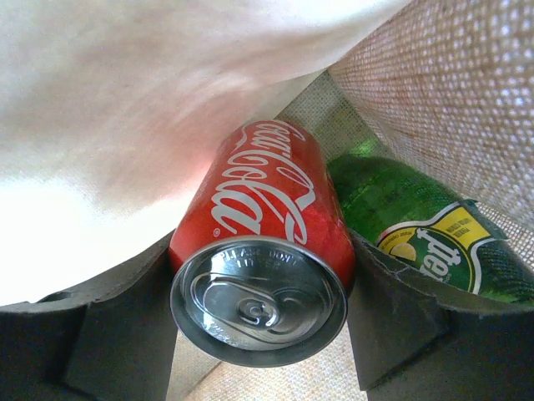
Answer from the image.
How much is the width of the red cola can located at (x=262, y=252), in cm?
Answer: Something like 5.7 centimetres.
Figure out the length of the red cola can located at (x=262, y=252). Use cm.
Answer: My estimate is 10.0 centimetres.
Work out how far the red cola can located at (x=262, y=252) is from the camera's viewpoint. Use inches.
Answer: The red cola can located at (x=262, y=252) sits about 3.5 inches away.
